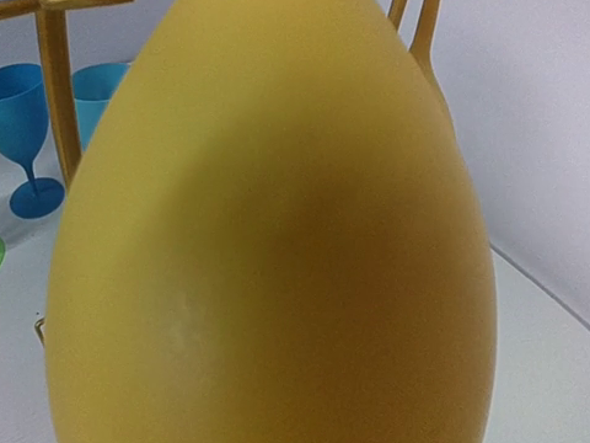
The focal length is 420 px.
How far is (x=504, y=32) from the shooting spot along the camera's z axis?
432 mm

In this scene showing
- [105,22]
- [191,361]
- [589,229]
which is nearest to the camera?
[191,361]

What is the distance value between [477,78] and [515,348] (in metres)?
0.332

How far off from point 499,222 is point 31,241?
59.9 centimetres

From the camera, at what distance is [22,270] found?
388 mm

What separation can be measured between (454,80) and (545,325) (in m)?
0.334

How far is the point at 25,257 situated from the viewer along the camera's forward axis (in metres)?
0.399

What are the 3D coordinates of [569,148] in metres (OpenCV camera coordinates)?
(0.332, -0.087, 0.432)

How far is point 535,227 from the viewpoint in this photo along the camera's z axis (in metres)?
0.505

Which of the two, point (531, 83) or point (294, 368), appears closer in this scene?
point (294, 368)

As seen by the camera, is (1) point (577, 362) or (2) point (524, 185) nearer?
(1) point (577, 362)

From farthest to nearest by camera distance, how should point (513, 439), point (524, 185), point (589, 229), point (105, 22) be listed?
1. point (105, 22)
2. point (524, 185)
3. point (589, 229)
4. point (513, 439)

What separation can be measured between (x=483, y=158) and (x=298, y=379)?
0.547 m

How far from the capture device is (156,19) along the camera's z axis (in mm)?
735

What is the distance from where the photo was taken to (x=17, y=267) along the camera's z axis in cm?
38.9

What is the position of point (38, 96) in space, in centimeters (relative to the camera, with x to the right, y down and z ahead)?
(-25.4, -12.5, 35.5)

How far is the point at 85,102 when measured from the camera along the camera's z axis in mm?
338

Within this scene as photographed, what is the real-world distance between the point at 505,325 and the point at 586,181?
201 millimetres

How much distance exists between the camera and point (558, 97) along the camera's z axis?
41.7 cm

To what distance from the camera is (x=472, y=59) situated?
479 millimetres

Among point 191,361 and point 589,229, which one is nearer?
point 191,361

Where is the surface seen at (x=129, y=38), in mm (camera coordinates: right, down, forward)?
(-317, -354, 723)

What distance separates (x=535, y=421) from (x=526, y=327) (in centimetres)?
12.1
